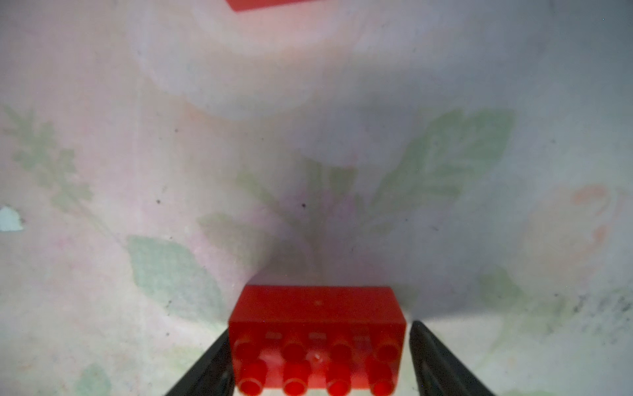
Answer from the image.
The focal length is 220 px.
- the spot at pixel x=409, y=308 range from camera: 10.1 cm
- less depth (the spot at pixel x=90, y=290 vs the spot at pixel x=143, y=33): the spot at pixel x=143, y=33
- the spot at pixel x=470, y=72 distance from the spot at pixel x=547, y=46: 2.4 cm
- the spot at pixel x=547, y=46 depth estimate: 7.1 cm
